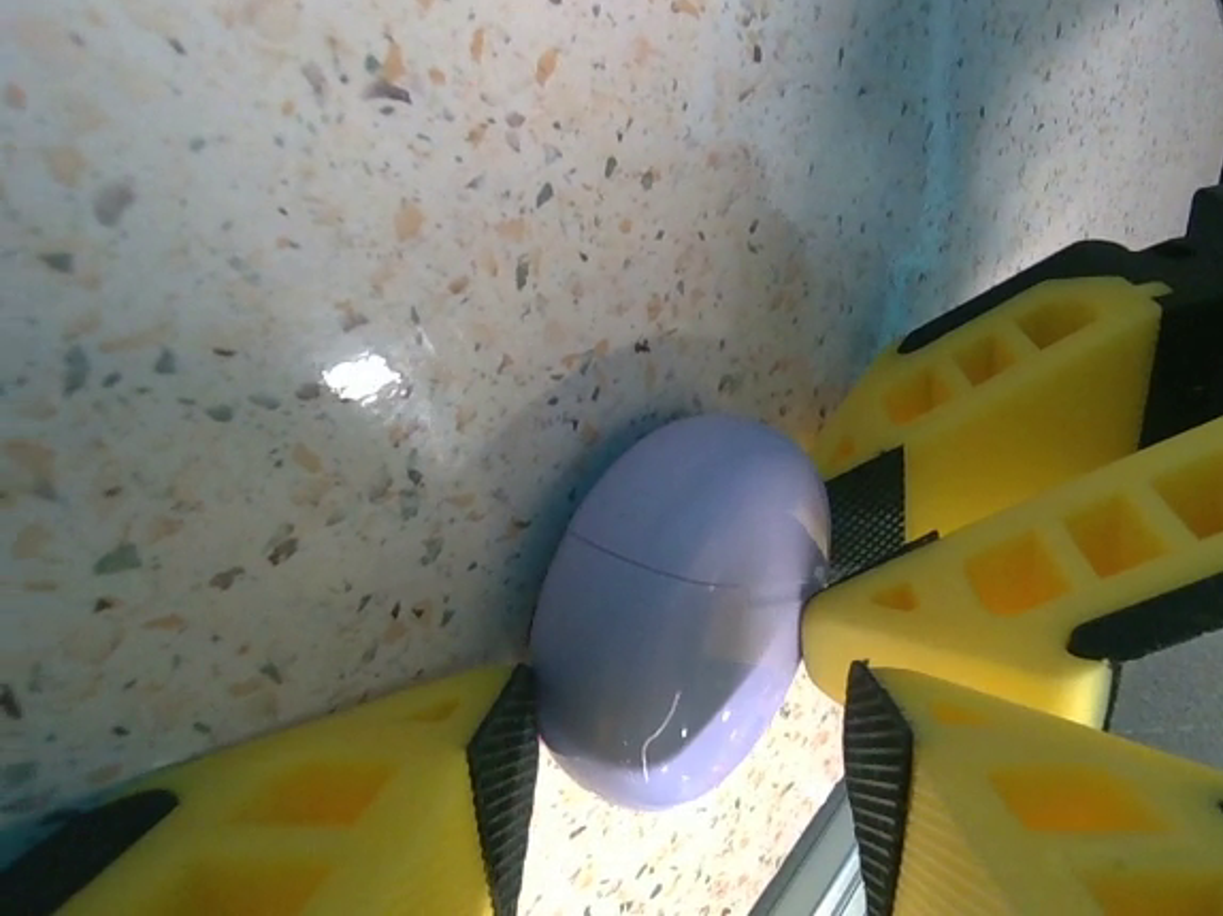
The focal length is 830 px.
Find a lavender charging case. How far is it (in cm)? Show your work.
Position in the image: (689, 565)
Edges: (612, 799), (739, 419)
Size in pixels = sqrt((739 - 612)^2 + (799 - 419)^2) = 401 px
Actual size ≈ 4.7 cm
Depth = focal length * actual size / size in pixels = 830 * 4.7 / 401 = 9.7 cm
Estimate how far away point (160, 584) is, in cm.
6.4
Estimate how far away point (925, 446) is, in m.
0.12
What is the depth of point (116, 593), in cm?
6.1
